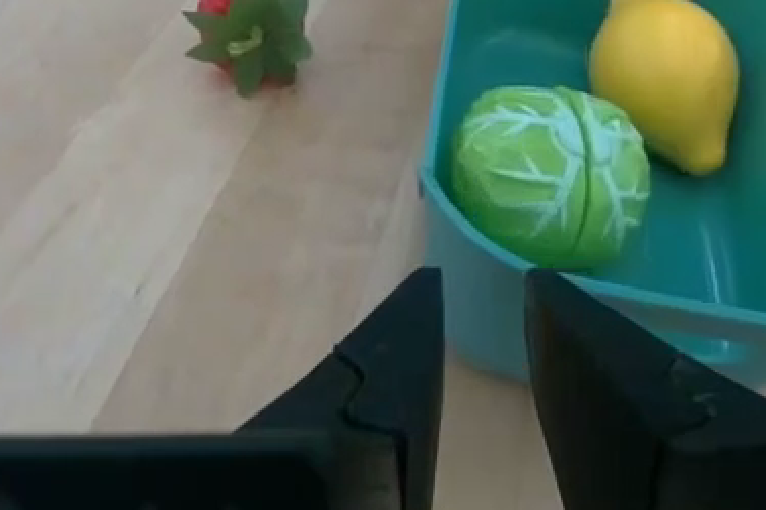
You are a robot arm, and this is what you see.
1. Point to the yellow lemon.
(667,76)
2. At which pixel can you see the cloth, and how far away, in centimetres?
No cloth in view, so I can't say.
